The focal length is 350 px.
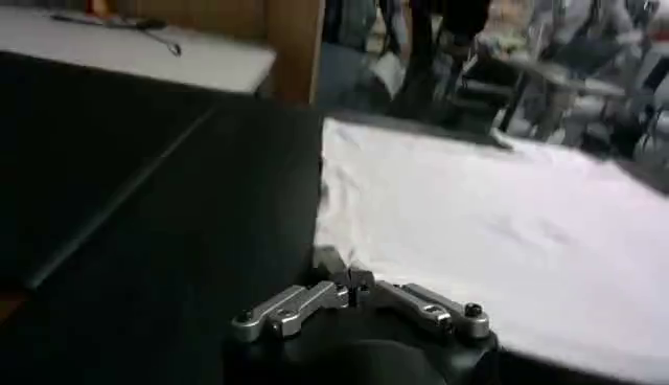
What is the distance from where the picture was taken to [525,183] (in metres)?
0.54

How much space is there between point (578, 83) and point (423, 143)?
4.538 feet

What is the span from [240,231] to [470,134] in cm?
53.1

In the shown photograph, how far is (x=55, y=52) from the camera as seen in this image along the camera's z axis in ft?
2.43

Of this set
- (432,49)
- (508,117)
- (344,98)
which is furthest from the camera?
(344,98)

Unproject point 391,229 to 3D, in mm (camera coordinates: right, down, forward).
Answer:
(68, 42, 393)

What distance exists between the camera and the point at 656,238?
1.505 ft

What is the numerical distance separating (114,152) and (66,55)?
0.49m

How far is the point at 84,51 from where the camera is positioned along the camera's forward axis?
2.555 ft

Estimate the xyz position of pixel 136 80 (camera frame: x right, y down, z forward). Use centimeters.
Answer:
(-37.9, -21.8, 66.3)

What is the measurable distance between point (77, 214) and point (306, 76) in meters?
0.91

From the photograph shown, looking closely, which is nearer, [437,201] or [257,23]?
[437,201]

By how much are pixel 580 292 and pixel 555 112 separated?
1.75 metres

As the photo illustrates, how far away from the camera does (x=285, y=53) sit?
120.5cm

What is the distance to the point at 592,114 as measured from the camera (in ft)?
6.65

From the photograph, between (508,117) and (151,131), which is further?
(508,117)

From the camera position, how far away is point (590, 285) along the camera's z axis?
0.36 metres

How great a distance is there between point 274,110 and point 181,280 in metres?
0.42

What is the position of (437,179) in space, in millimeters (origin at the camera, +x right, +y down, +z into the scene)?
(157, -20, 512)

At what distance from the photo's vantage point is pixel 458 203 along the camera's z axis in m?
0.46

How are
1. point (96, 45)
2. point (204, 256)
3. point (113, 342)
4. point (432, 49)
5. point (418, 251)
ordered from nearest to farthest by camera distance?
point (113, 342)
point (204, 256)
point (418, 251)
point (96, 45)
point (432, 49)

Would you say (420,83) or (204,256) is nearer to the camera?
(204,256)

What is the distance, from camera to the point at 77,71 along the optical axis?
0.65 metres
